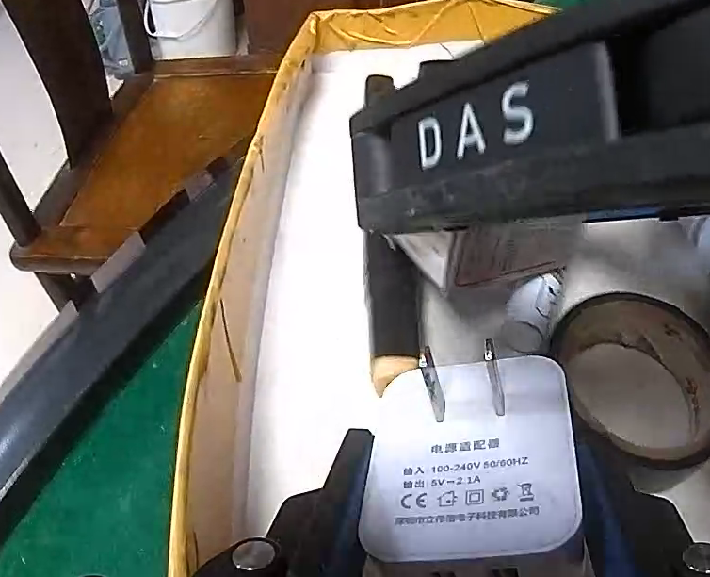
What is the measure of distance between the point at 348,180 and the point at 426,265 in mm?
66

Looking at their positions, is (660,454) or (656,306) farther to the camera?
(656,306)

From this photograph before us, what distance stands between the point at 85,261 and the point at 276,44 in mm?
1275

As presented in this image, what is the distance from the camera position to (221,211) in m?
0.210

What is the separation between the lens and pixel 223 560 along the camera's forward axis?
3.09 inches

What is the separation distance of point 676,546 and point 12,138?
2.087m

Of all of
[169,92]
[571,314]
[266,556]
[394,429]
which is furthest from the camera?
[169,92]

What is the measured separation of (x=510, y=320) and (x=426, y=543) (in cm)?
7.9

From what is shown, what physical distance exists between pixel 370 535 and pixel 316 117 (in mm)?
164

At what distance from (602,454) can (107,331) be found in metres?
0.150

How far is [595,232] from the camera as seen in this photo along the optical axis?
19.2cm

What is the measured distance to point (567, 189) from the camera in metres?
0.050

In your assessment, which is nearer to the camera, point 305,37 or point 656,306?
point 656,306

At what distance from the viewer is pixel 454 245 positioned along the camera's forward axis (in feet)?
0.438

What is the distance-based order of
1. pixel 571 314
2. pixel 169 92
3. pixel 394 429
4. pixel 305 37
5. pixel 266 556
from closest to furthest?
pixel 266 556 < pixel 394 429 < pixel 571 314 < pixel 305 37 < pixel 169 92

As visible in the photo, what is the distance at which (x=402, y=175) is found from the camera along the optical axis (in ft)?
0.244

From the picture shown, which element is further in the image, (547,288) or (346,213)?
(346,213)

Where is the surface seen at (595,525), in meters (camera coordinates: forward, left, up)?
(0.090, -0.041, -0.043)

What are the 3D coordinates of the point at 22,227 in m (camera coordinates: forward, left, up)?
(0.583, 0.387, 0.068)

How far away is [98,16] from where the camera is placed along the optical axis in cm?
170.5

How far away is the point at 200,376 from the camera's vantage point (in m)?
0.114

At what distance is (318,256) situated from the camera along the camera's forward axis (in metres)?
0.178

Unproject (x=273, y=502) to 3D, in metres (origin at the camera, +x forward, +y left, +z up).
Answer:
(0.130, 0.021, -0.050)
